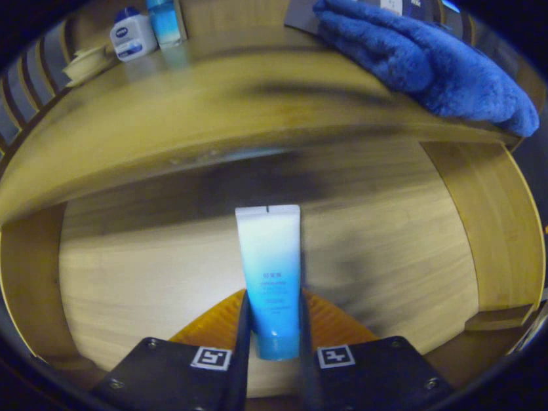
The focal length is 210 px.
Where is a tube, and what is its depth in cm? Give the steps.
Position in the image: (281, 264)
Edge pixels: (246, 284), (299, 281)
Span in pixels = √((299 - 246)² + (284 - 281)²) = 53 px
Physical span ≈ 3.4 cm
Depth = focal length · physical span / span in pixels = 210 · 3.4 / 53 = 13.5 cm
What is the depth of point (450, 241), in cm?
16.3
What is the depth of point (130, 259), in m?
0.169
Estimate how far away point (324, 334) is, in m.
0.081
